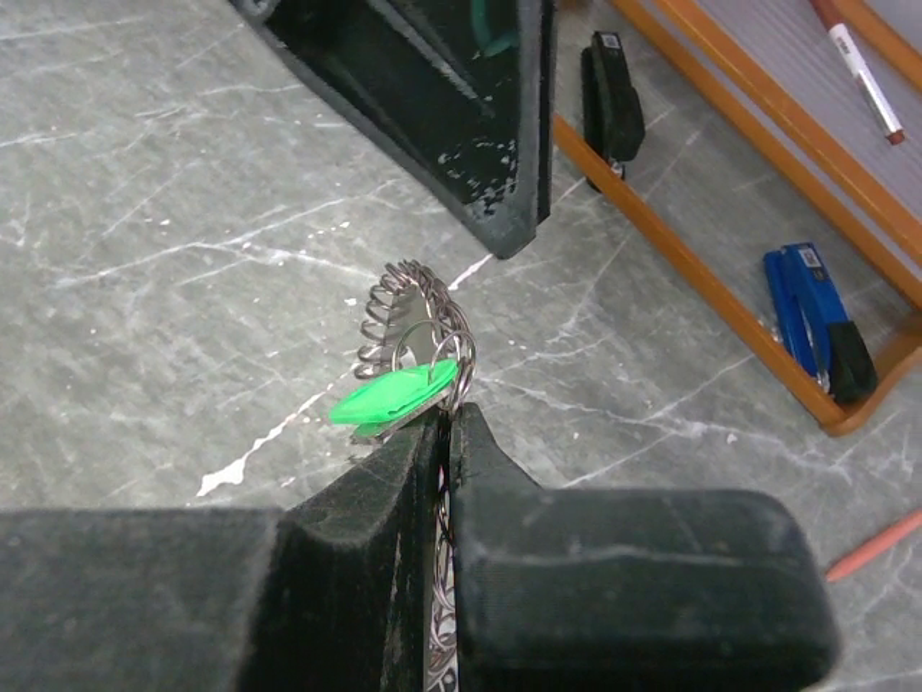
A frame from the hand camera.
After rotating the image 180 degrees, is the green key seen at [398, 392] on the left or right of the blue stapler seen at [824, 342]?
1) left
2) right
2)
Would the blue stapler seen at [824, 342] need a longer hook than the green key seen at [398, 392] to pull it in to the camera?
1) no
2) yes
2)
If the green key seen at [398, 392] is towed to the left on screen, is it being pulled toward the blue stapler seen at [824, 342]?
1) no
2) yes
1)
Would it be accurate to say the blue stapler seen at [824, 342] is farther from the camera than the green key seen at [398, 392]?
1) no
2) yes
2)
